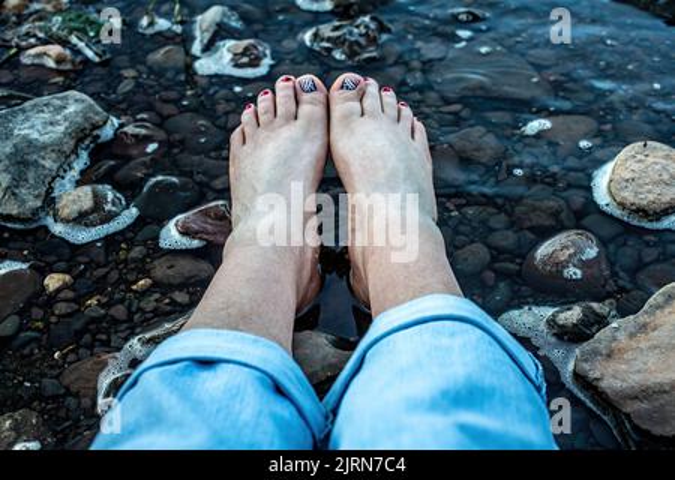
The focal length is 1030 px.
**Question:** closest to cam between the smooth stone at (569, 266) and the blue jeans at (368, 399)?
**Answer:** the blue jeans

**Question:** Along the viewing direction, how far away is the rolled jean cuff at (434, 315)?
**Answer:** approximately 34.0 inches

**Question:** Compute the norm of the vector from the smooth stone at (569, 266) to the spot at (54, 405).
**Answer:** approximately 21.1 inches

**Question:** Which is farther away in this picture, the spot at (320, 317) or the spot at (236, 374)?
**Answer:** the spot at (320, 317)

